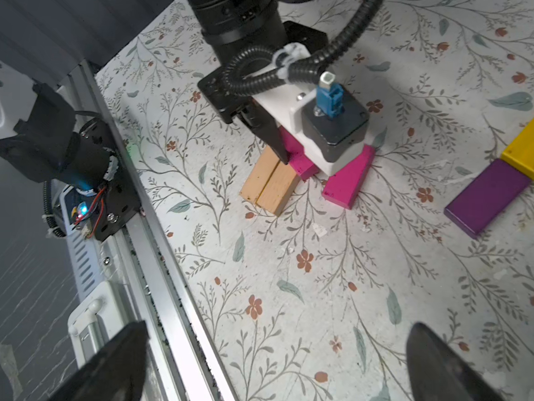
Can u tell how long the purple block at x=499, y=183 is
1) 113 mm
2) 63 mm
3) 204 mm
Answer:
2) 63 mm
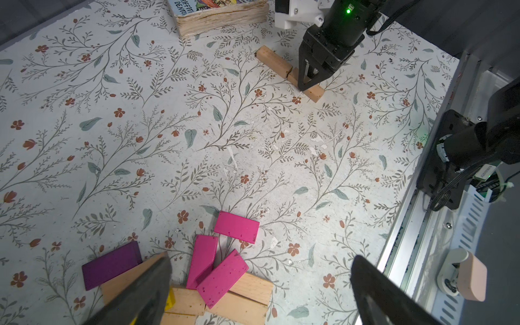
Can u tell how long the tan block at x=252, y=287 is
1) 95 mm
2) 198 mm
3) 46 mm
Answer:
3) 46 mm
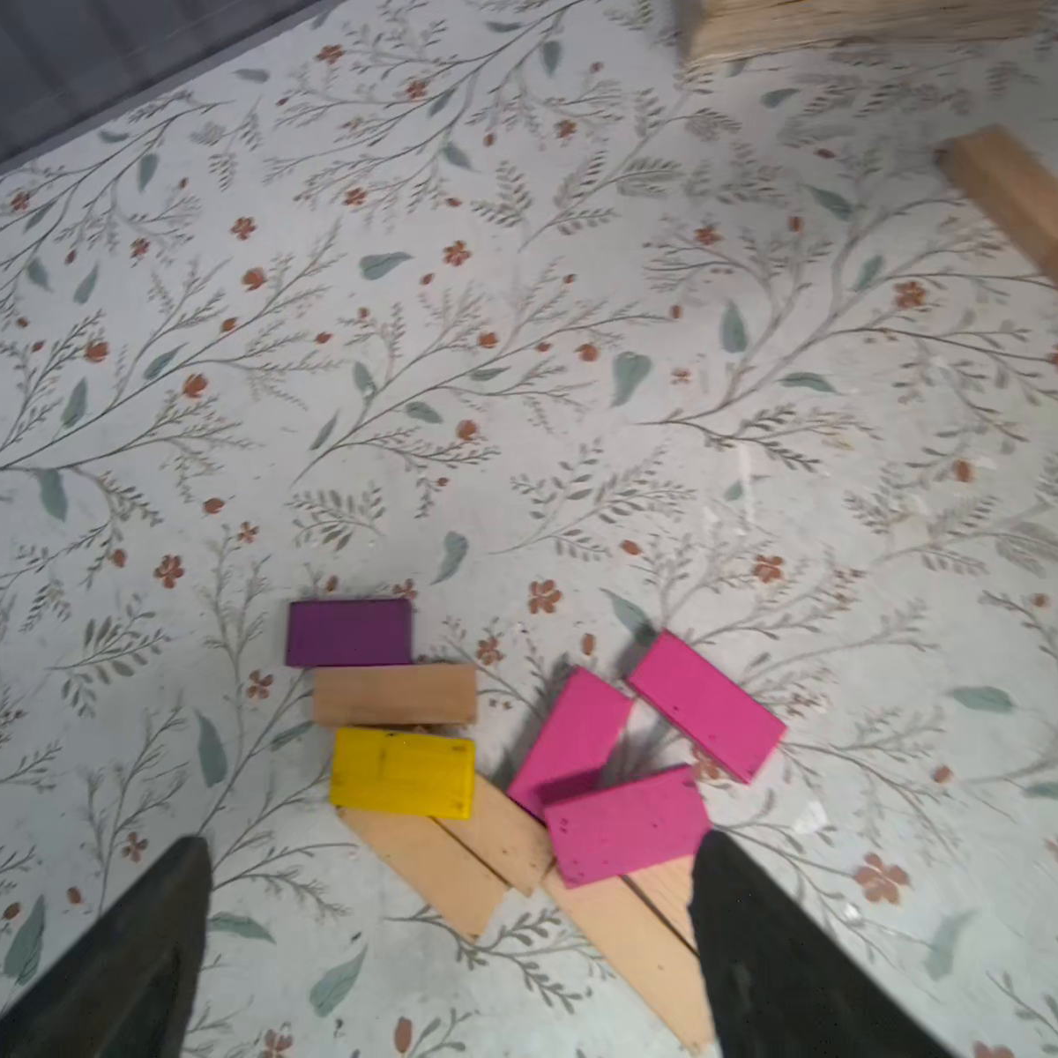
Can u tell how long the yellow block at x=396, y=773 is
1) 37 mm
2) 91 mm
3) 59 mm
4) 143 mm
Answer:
3) 59 mm
